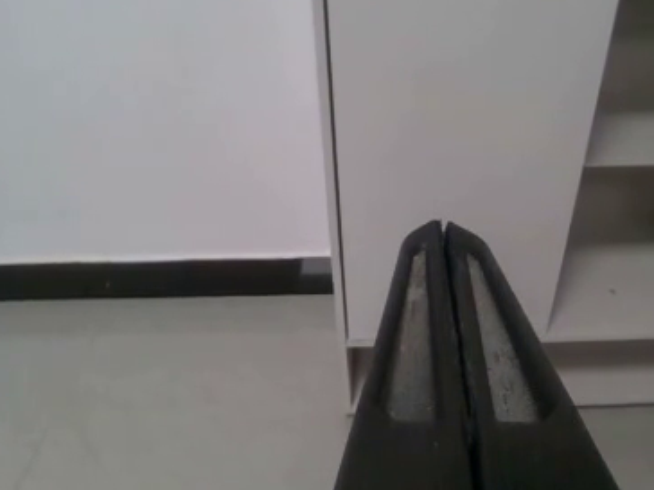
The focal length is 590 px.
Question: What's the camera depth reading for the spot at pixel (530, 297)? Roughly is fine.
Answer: 62 centimetres.

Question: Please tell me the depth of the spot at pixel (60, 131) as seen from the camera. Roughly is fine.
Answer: 81 centimetres.

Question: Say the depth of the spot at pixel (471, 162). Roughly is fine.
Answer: 54 centimetres.

